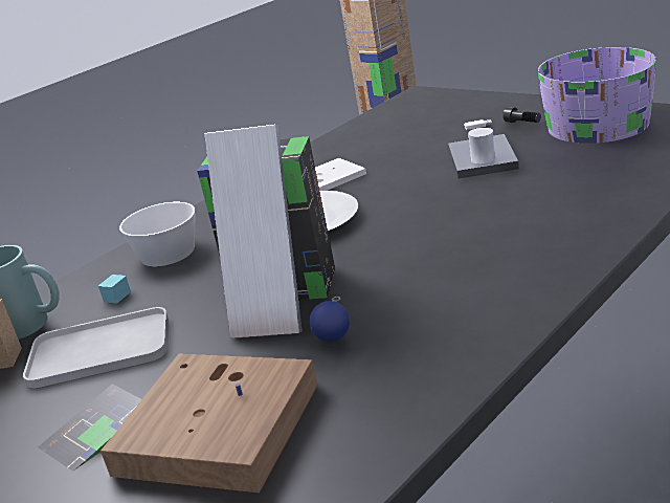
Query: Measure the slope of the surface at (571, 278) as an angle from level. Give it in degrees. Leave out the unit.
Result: 0
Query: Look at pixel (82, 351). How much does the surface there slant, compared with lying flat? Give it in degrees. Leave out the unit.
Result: 0
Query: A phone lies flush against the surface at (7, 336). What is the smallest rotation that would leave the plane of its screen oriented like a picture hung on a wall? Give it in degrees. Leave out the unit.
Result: 0
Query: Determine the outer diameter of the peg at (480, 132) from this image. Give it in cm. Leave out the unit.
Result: 3.5
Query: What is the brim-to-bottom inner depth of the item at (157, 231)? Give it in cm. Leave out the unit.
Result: 4.7
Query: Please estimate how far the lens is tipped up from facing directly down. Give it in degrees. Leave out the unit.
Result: 64
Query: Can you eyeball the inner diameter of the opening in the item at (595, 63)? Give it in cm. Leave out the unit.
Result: 16.7
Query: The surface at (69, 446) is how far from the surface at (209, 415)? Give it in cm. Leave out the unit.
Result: 15.2
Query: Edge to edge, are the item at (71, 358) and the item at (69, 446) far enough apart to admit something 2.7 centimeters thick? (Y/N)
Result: Y
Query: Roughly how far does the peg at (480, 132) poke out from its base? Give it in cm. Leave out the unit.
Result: 4.2
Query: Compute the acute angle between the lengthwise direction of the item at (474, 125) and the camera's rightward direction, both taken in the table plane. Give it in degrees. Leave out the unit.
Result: 3
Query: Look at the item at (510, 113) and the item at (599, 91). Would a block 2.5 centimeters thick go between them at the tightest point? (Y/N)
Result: N
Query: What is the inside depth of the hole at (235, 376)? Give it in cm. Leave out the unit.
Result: 0.8
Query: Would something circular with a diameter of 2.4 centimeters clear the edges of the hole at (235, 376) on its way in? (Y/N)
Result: N
